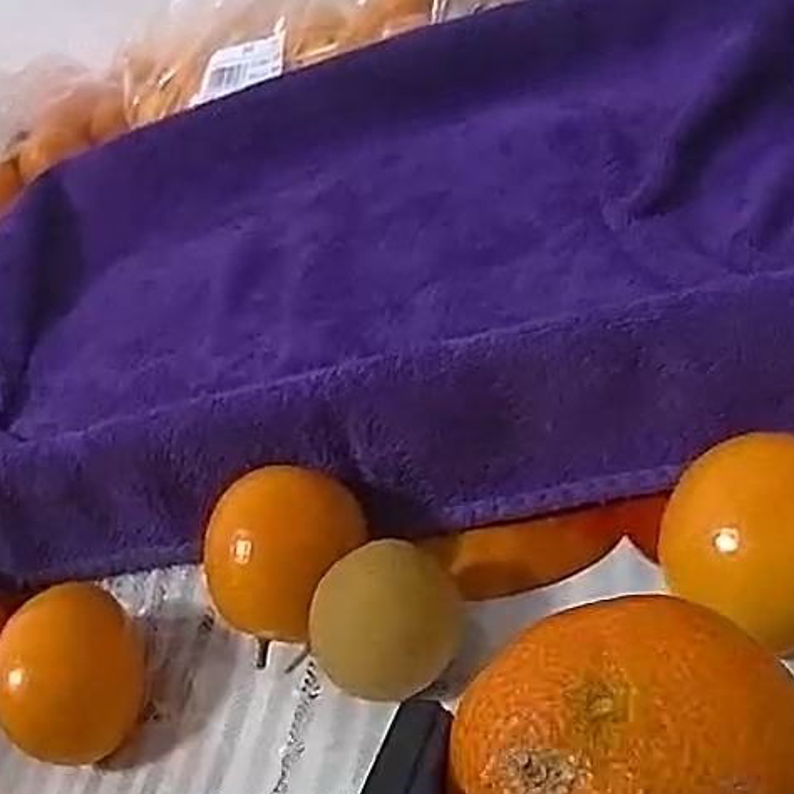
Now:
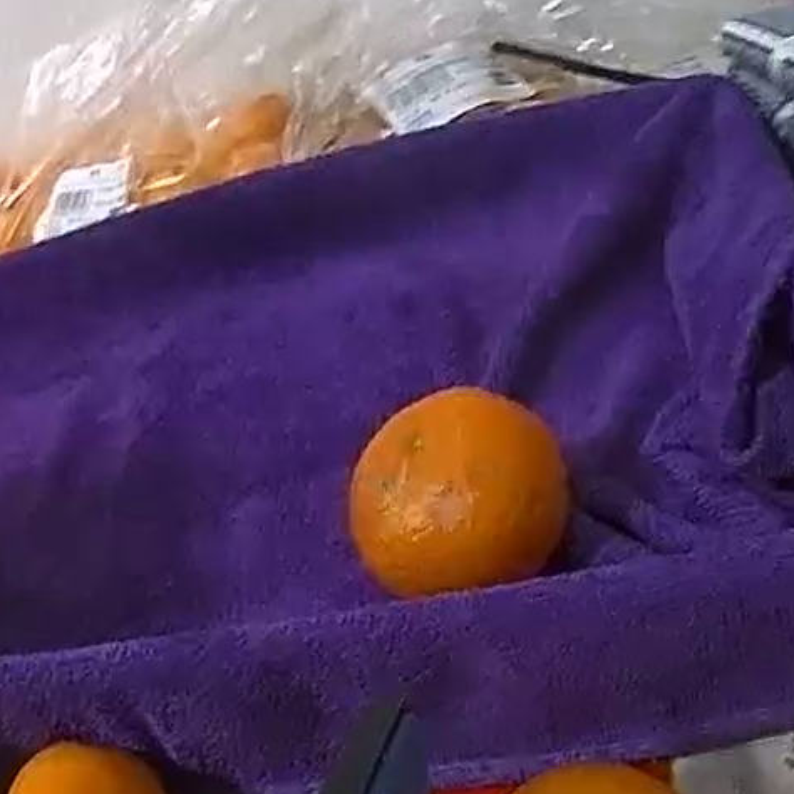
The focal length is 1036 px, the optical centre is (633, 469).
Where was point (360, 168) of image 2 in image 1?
[511, 22]
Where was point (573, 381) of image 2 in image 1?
[723, 186]
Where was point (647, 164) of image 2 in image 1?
[780, 9]
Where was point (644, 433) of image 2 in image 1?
[791, 218]
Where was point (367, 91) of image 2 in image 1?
out of view
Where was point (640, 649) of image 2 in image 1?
out of view
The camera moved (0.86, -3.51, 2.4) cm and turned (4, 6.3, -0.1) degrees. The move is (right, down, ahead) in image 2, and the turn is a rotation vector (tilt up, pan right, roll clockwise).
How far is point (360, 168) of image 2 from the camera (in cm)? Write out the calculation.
In image 1: (511, 22)
Lens distortion: too large to triangulate
Depth by eye ≈ 30.8 cm
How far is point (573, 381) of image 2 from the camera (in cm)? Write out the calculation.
In image 1: (723, 186)
Lens distortion: too large to triangulate
Depth by eye ≈ 24.0 cm
